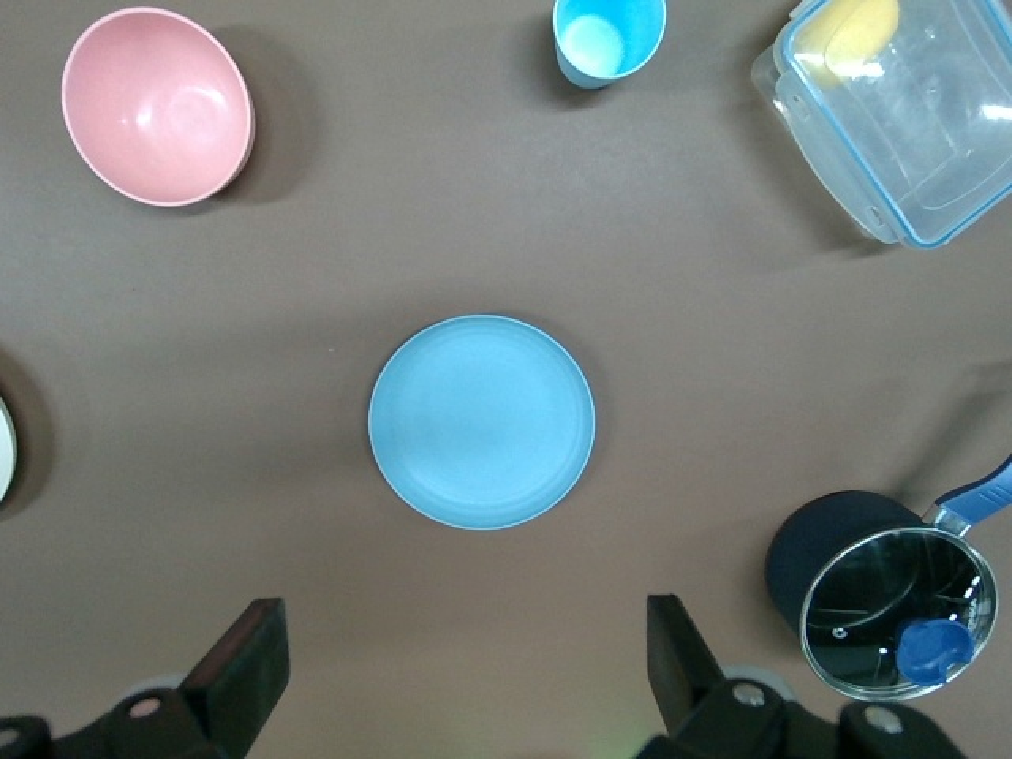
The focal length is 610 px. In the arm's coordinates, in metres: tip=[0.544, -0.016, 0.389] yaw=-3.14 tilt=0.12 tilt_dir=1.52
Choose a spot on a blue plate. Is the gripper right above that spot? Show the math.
Blue plate: pixel (483, 404)
Where the gripper would land: (495, 345)
Gap right in the image ~ -0.012 m
Gap up in the image ~ -0.054 m
Image right, in the arm's axes = (cos(yaw), sin(yaw)) = (cos(-3.14), sin(-3.14)) = (-1.000, -0.002)
Image up, in the arm's axes = (-sin(yaw), cos(yaw)) = (0.002, -1.000)
Move = gap right * image right + gap up * image up = -0.012 * (-1.000, -0.002) + (-0.054) * (0.002, -1.000) = (0.012, 0.054) m
New position = tip + move = (0.544, -0.016) + (0.012, 0.054) = (0.556, 0.038) m
Distance to move = sqrt(0.012**2 + 0.054**2) = 0.055 m
Lined up (within 0.02 m)? 0.055 >= 0.02, so no
